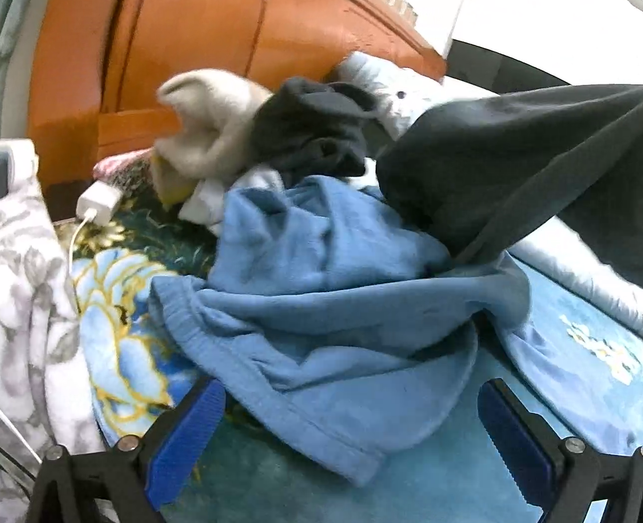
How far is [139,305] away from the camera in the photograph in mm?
207

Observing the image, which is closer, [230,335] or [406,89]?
[230,335]

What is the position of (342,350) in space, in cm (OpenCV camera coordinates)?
(1.3, 5.5, 18.4)

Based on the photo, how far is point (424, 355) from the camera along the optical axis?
0.214m

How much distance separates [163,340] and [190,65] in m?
0.463

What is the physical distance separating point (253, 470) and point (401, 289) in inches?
5.16

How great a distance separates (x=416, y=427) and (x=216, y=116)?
28.9 centimetres

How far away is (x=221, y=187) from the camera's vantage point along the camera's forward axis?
0.271 meters

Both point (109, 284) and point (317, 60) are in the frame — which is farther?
point (317, 60)

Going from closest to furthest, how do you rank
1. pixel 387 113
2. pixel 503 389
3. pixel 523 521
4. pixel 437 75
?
pixel 503 389
pixel 523 521
pixel 387 113
pixel 437 75

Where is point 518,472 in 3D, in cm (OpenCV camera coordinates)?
(5.6, 6.0, 5.9)

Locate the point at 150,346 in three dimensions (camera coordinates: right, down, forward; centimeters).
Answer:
(-11.8, 5.5, 18.0)

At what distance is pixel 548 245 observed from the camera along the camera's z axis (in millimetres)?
529

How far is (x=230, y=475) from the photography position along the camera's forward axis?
12.5cm

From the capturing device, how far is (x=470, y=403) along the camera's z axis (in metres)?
0.204

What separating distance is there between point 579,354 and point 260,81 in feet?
2.439

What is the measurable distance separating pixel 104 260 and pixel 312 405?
0.230 metres

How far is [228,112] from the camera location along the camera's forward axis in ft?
0.772

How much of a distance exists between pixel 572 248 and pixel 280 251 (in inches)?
29.15

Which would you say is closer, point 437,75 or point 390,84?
point 390,84

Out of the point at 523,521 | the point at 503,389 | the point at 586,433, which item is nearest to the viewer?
the point at 503,389

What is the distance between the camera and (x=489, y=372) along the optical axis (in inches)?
9.53

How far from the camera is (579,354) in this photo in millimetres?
312
